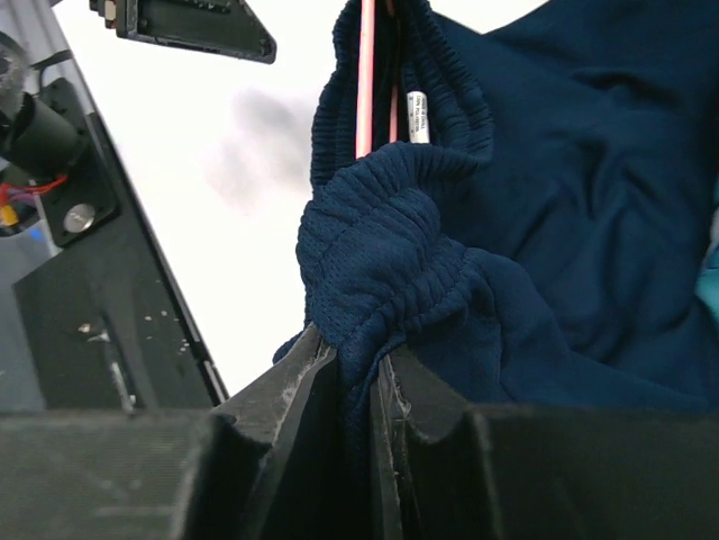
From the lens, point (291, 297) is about 37.7 cm away.
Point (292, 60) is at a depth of 45.6 cm.
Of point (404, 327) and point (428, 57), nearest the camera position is point (404, 327).
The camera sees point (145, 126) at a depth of 47.6 cm.
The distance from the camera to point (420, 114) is 17.4 cm.
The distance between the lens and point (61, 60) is 53.3 cm.
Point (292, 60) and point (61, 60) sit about 28.0 cm from each other.
